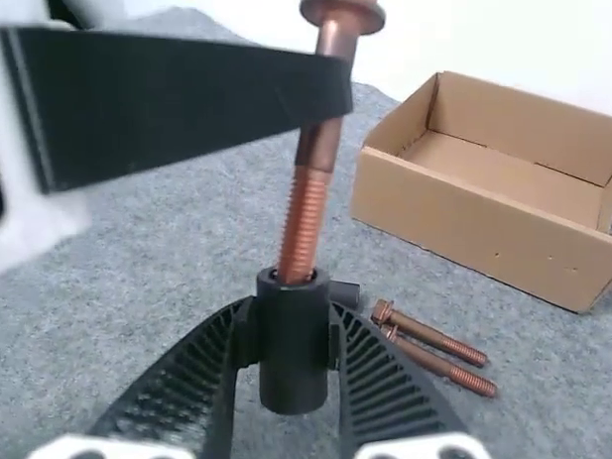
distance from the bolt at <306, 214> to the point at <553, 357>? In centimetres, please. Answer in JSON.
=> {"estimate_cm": 25.0}
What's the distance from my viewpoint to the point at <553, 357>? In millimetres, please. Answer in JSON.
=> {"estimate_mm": 287}
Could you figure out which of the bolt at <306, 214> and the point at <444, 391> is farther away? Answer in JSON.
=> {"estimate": "point at <444, 391>"}
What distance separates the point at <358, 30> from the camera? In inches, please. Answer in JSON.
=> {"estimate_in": 4.4}
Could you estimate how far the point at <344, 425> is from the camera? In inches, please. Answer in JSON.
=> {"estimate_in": 3.4}
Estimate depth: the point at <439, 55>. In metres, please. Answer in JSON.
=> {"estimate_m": 0.487}
